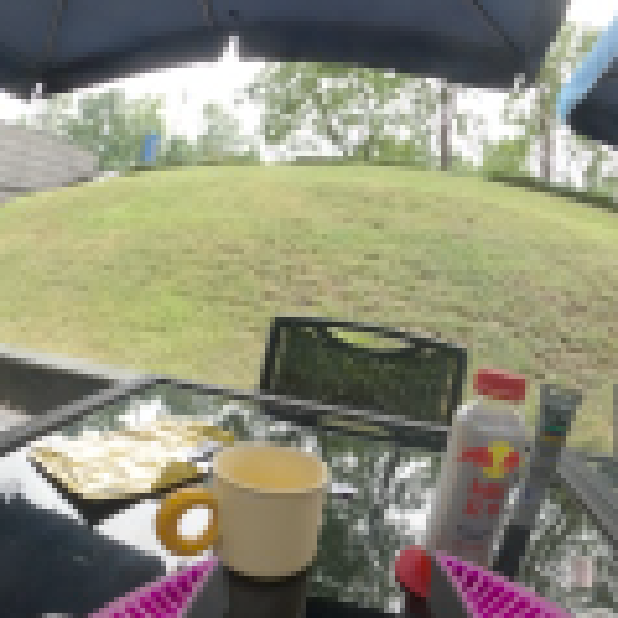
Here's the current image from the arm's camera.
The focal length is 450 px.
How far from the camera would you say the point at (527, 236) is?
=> About 4.51 meters
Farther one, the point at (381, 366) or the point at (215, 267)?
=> The point at (215, 267)
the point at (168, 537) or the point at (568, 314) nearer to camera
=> The point at (168, 537)
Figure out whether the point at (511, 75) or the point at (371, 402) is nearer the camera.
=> The point at (371, 402)
